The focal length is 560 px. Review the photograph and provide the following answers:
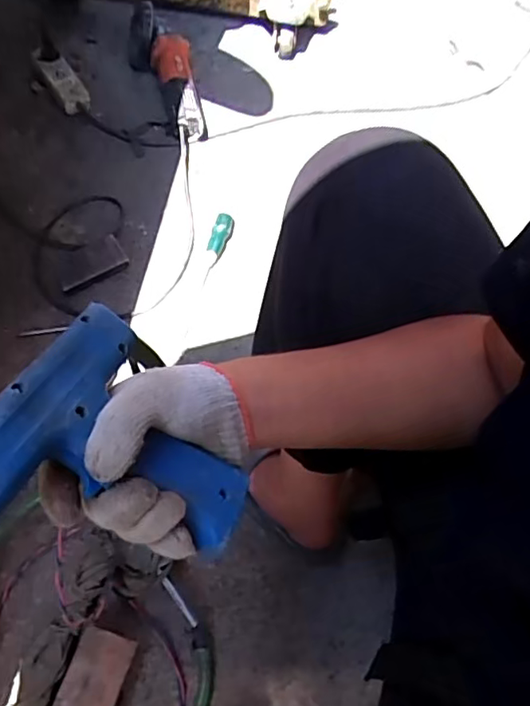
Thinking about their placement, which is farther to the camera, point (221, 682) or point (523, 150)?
point (523, 150)

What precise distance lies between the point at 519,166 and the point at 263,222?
25.30 inches

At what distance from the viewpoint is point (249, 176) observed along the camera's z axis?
106.6 cm

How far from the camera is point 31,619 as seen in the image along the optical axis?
0.665 meters

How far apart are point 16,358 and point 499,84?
109.7 centimetres

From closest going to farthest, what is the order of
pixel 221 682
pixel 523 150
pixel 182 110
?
pixel 221 682
pixel 182 110
pixel 523 150

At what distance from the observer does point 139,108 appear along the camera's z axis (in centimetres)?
107.3

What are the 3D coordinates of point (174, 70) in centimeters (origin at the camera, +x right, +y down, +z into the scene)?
(-17.8, -53.9, 109.9)

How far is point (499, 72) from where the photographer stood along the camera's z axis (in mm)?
1251

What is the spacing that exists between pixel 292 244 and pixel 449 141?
0.876 m

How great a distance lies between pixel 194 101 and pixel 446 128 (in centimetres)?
53.1

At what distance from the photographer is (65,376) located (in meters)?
0.305

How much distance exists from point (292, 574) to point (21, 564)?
36.3 cm

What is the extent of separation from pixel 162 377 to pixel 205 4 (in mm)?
1140

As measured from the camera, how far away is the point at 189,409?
0.316 m

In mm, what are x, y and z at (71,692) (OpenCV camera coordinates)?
(-222, 390, 605)

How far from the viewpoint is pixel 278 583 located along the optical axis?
74.3 cm

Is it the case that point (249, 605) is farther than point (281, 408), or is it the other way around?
point (249, 605)

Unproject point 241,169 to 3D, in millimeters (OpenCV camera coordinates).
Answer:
(-49, -339, 1068)

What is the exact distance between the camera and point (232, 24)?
1.197 metres

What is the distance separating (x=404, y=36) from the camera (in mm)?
1253

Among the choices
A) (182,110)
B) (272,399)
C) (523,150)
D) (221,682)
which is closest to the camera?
(272,399)

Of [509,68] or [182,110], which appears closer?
[182,110]
